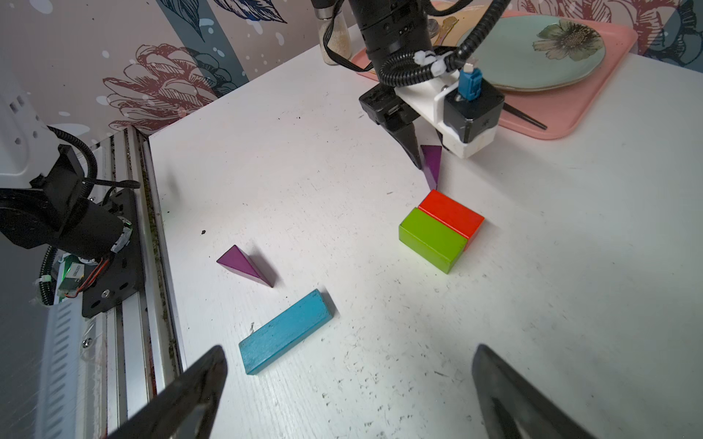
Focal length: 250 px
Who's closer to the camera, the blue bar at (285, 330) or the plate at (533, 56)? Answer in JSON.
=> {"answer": "blue bar"}
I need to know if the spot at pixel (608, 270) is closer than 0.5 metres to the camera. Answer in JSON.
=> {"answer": true}
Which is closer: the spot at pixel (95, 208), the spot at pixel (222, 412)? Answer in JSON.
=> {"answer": "spot at pixel (222, 412)"}
